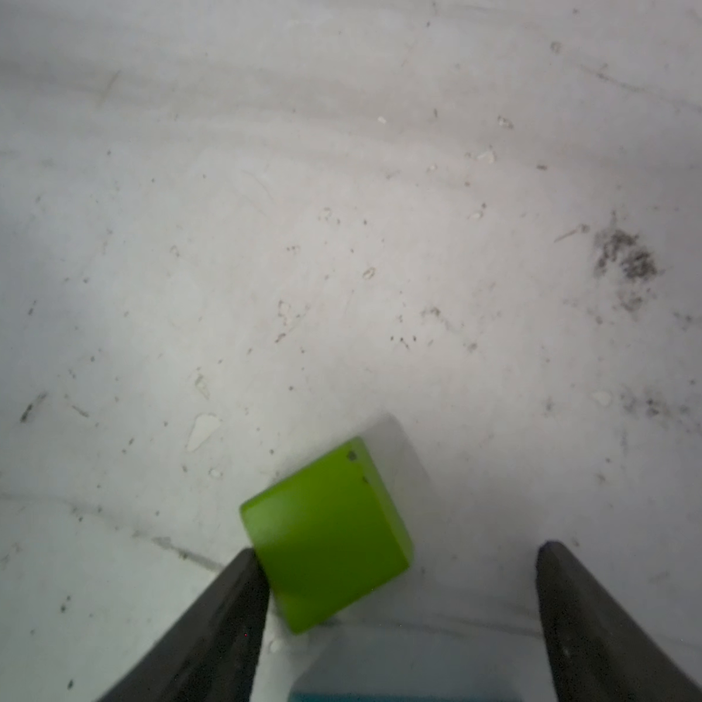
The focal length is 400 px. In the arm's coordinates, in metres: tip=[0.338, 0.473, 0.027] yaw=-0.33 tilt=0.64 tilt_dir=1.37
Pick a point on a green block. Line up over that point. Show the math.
Green block: at (323, 525)
Going straight down, the gripper lands at: (392, 565)
Offset right in the image ≈ -0.015 m
Offset up in the image ≈ 0.010 m
Image right, in the arm's axes = (cos(yaw), sin(yaw)) = (cos(-0.33), sin(-0.33)) = (0.946, -0.324)
Image up, in the arm's axes = (-sin(yaw), cos(yaw)) = (0.324, 0.946)
Move = offset right * image right + offset up * image up = -0.015 * (0.946, -0.324) + 0.010 * (0.324, 0.946) = (-0.011, 0.014) m
Goal = tip + move = (0.338, 0.473) + (-0.011, 0.014) = (0.327, 0.487) m
Distance to move = sqrt((-0.011)^2 + 0.014^2) = 0.018 m
Lined up to begin with (within 0.02 m)? 0.018 < 0.02, so yes
